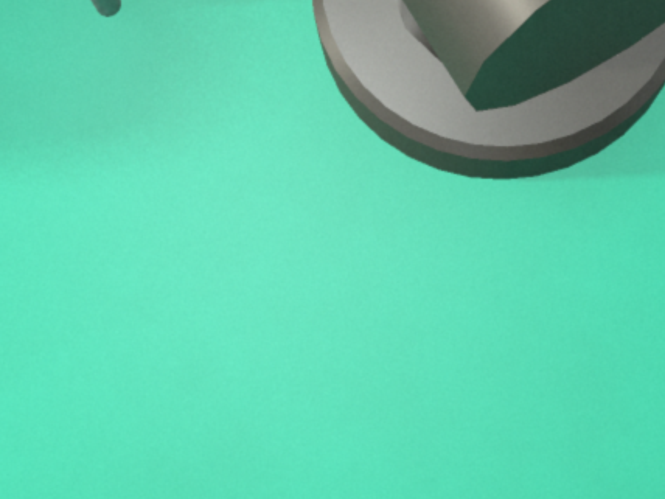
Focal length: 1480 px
does the camera sit more than 100 cm from the spot at <362, 111>
[A] Yes
[B] No

B

Measure the spot at <597, 142> to the spot at <449, 148>, straight line.
[A] 2.6 cm
[B] 5.3 cm

B

Looking at this photo, what's the depth of the spot at <491, 70>?
[A] 11.0 cm
[B] 79.4 cm
[C] 21.3 cm
[D] 41.1 cm

D

Give me the depth of the spot at <569, 108>.
[A] 109.3 cm
[B] 233.1 cm
[C] 51.3 cm
[D] 497.1 cm

C

